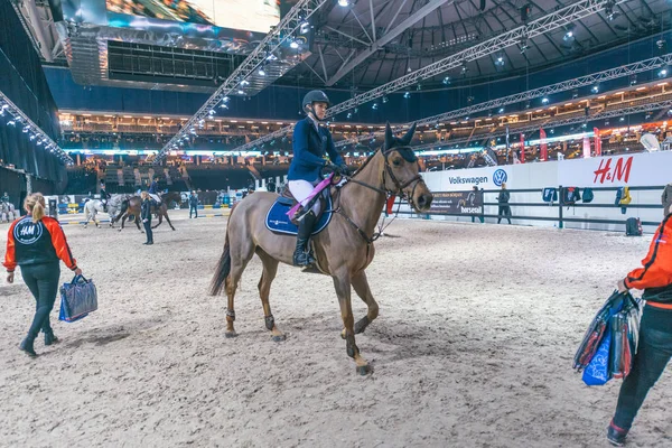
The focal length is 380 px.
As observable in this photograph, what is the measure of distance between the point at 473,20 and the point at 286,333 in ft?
106

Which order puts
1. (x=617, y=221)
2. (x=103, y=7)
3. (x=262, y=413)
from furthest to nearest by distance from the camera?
1. (x=103, y=7)
2. (x=617, y=221)
3. (x=262, y=413)

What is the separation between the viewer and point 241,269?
4.14 m

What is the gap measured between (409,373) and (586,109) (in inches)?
1399

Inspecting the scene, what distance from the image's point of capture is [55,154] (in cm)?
3169

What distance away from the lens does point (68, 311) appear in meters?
3.58

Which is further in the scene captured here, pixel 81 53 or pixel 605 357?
pixel 81 53

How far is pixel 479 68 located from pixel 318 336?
40.8 m

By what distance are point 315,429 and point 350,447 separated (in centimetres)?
27

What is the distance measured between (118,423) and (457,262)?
6.33 metres

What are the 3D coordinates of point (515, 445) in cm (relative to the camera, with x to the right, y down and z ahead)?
(99, 121, 207)

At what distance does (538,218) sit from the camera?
41.8 ft

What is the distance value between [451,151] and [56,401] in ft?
135

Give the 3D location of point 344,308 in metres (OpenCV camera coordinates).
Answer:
(0.07, 0.70, 3.12)

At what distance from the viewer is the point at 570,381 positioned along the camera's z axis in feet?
8.98

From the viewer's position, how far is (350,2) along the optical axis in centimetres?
1970

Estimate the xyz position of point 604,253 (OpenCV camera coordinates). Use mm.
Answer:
(5496, 608, 7723)

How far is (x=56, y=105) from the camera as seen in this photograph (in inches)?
1326

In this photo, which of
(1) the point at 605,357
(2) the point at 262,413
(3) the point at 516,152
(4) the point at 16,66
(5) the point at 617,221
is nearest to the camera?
(1) the point at 605,357

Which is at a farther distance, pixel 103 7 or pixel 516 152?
pixel 516 152

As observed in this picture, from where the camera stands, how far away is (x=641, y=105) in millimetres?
27188

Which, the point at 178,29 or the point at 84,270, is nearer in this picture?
the point at 84,270

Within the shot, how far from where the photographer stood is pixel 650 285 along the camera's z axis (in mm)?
1774
